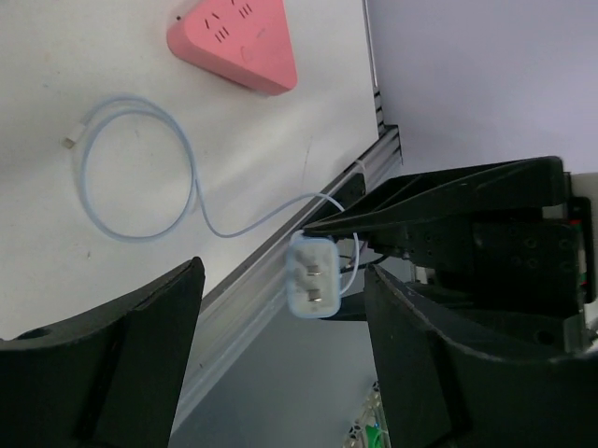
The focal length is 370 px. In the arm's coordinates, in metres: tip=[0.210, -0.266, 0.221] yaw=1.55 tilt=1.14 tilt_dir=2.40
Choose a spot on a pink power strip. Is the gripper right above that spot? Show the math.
Pink power strip: pixel (237, 39)
Going straight down, the gripper lands at: (60, 227)
Offset right in the picture ≈ 0.144 m
Offset up in the picture ≈ 0.166 m
Picture right, in the arm's axes = (cos(yaw), sin(yaw)) = (cos(1.55), sin(1.55)) = (0.021, 1.000)
Picture up, in the arm's axes = (-sin(yaw), cos(yaw)) = (-1.000, 0.021)
Move = offset right * picture right + offset up * picture up = 0.144 * (0.021, 1.000) + 0.166 * (-1.000, 0.021) = (-0.163, 0.147) m
New position = tip + move = (0.210, -0.266) + (-0.163, 0.147) = (0.047, -0.119) m
Length of the move = sqrt((-0.163)^2 + 0.147^2) = 0.219 m
Lined up (within 0.02 m)? 0.219 >= 0.02, so no
